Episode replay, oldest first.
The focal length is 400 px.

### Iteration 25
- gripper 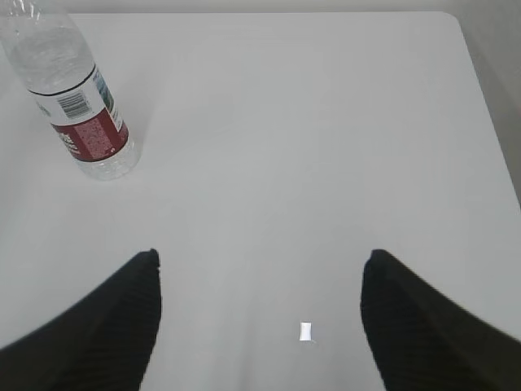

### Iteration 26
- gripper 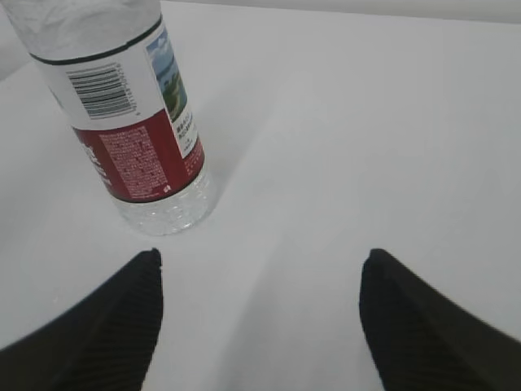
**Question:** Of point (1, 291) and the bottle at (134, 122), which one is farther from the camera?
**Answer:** point (1, 291)

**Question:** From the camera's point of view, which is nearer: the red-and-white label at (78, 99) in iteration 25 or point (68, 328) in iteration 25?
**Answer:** point (68, 328) in iteration 25

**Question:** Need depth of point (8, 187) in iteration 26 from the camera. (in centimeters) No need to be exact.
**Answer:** 31 centimeters

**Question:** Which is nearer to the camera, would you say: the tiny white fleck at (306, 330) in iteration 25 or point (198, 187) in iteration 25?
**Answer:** the tiny white fleck at (306, 330) in iteration 25

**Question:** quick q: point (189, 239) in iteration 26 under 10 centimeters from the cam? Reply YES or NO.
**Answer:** NO

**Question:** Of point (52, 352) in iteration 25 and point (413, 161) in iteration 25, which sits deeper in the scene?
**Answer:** point (413, 161) in iteration 25

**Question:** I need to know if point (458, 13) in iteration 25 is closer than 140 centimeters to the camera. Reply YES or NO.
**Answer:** YES

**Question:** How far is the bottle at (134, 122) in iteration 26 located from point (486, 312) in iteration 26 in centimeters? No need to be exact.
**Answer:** 19 centimeters

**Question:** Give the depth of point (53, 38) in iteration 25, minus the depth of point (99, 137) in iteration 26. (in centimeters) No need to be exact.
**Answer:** 13 centimeters

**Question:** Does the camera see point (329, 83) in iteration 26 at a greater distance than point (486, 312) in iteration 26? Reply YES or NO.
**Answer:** YES

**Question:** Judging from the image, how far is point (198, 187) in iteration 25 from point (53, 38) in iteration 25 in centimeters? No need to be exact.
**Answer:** 18 centimeters

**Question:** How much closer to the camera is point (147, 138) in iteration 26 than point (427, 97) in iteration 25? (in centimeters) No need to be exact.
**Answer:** 28 centimeters

